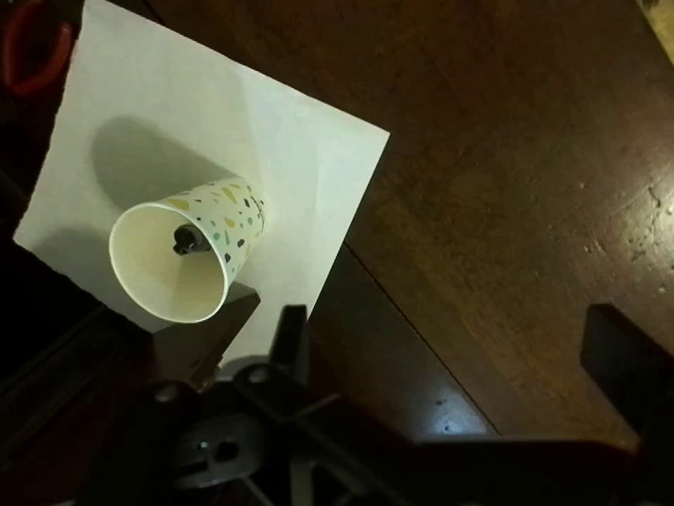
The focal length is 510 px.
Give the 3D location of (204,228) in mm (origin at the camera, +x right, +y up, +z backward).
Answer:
(-86, 16, -338)

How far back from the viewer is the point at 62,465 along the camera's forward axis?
0.34 meters

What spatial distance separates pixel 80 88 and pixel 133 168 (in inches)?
2.99

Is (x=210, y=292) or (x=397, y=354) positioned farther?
(x=397, y=354)

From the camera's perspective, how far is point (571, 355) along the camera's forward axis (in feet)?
1.43

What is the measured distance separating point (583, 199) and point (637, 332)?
27.8 centimetres

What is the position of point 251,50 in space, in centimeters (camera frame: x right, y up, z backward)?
(-6.5, 15.3, -39.4)

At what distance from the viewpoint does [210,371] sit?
0.39 m

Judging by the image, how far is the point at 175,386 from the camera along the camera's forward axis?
11.1cm

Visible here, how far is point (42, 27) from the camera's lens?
1.397ft

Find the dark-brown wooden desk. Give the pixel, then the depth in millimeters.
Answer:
(497, 232), 408 millimeters

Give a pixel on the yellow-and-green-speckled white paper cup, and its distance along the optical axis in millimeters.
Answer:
[230, 221], 373 millimeters

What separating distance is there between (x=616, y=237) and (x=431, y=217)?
140mm

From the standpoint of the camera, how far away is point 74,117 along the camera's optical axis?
0.45 metres

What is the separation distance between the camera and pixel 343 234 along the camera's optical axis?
1.429 ft

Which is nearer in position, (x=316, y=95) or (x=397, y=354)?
(x=316, y=95)

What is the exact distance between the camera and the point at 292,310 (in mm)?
152

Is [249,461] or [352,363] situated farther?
[352,363]

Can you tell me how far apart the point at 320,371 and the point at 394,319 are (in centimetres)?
9.8

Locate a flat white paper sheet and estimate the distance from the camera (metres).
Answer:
[314, 175], 0.419 metres
